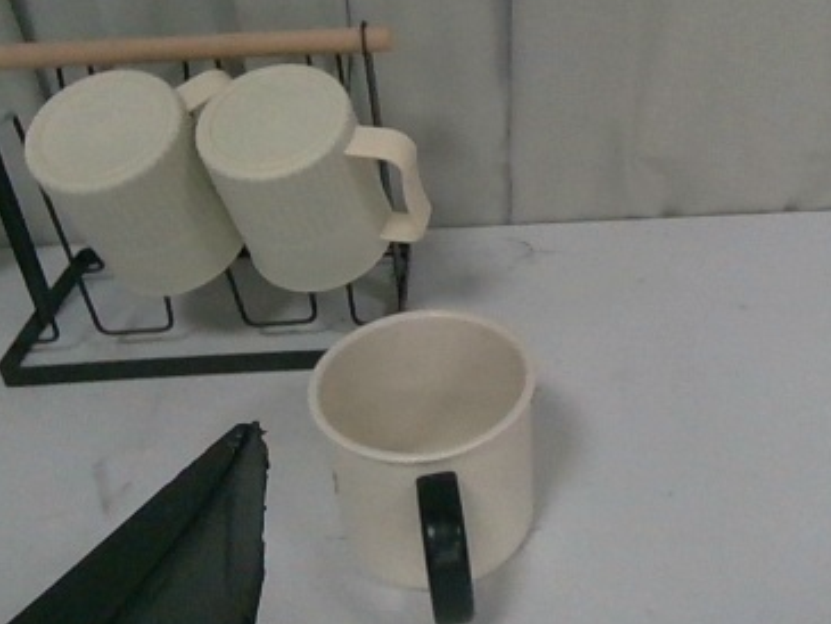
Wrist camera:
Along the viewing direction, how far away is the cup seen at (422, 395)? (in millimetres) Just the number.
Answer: 439
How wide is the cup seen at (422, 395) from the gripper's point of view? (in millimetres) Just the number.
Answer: 82
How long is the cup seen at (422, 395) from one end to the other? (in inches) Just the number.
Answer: 4.7
